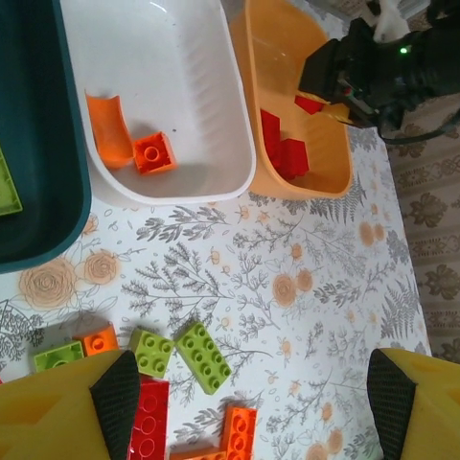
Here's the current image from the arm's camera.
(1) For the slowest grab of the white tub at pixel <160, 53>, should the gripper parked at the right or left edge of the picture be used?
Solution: Right.
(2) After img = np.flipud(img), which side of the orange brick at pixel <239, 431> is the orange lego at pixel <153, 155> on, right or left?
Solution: Left.
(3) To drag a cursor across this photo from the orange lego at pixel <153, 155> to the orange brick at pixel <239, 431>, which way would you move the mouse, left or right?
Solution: Right.
